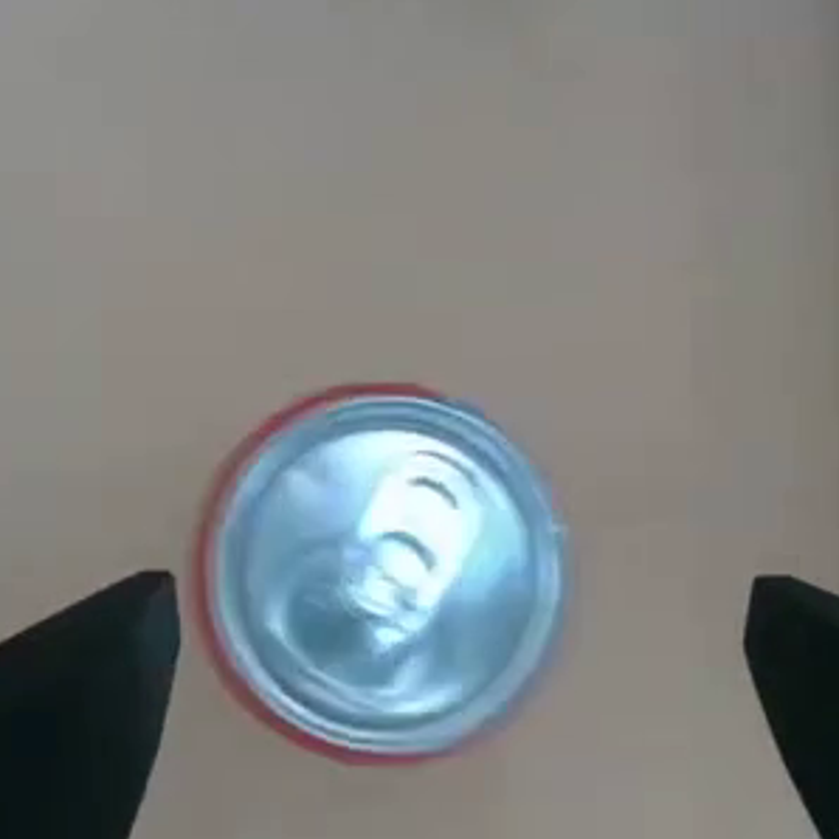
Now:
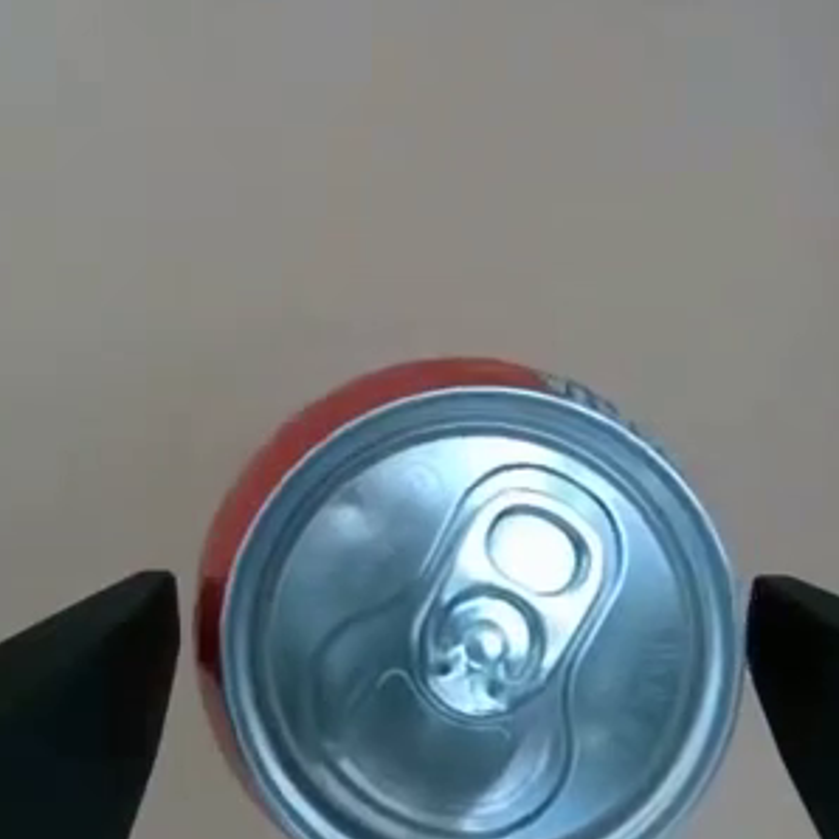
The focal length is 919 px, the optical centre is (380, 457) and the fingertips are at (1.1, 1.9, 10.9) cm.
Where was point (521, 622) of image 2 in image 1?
[420, 560]
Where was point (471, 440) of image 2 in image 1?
[385, 433]
